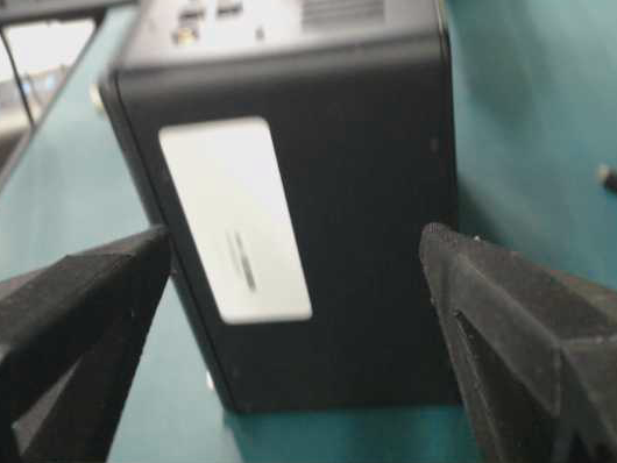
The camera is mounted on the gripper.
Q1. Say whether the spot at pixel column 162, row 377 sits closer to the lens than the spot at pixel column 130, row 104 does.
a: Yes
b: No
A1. b

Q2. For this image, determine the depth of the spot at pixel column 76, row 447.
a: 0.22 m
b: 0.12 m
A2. b

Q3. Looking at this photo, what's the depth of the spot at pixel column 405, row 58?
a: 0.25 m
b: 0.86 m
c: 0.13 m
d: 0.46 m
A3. a

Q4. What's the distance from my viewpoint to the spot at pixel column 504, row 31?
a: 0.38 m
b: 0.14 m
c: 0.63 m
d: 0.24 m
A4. c

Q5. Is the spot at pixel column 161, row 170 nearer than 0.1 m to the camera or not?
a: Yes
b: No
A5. b

